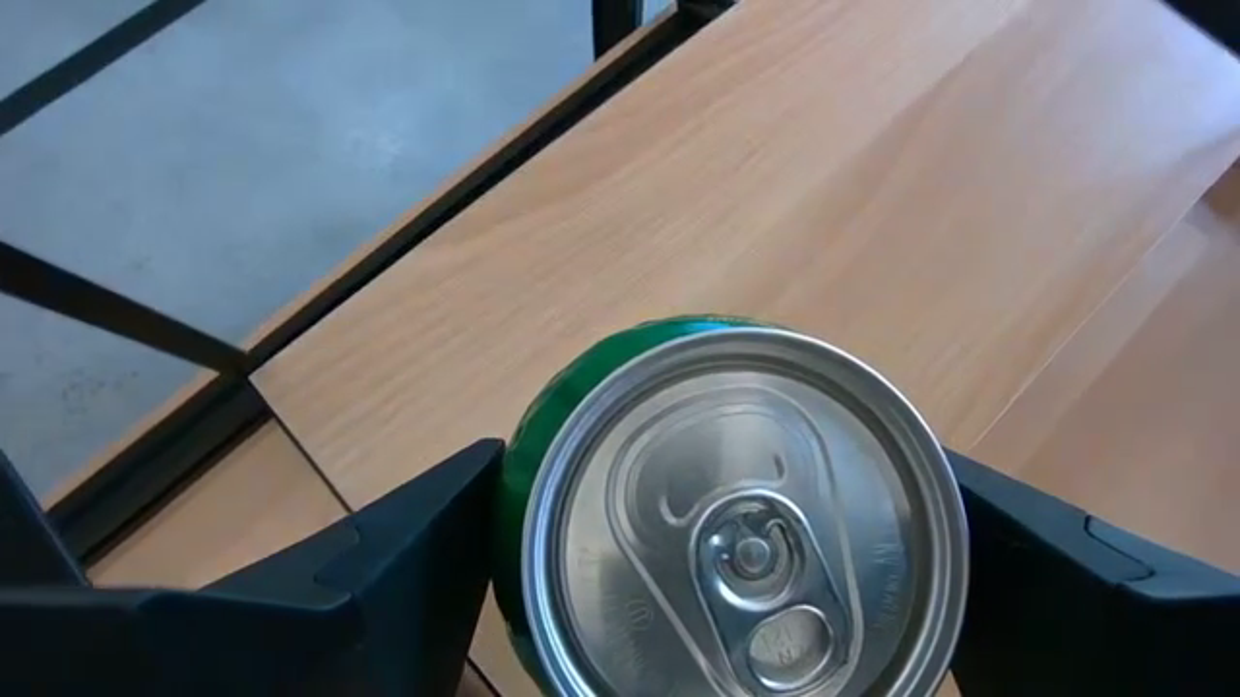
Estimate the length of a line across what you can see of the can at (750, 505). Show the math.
True size ≈ 5.9 cm
Edges: (498, 507), (961, 504)
Size in the image = √((961 − 498)² + (507 − 504)²) = 463 px
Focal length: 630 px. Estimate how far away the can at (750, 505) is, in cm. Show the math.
Distance from the camera = focal length × true size ÷ size in the image = 630 × 5.9 ÷ 463 = 8.0 cm
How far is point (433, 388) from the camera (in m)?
0.23
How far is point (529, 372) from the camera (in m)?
0.23
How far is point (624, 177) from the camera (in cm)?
25.1
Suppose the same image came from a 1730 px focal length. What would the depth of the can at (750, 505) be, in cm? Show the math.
Distance from the camera = focal length × true size ÷ size in the image = 1730 × 5.9 ÷ 463 = 22.0 cm
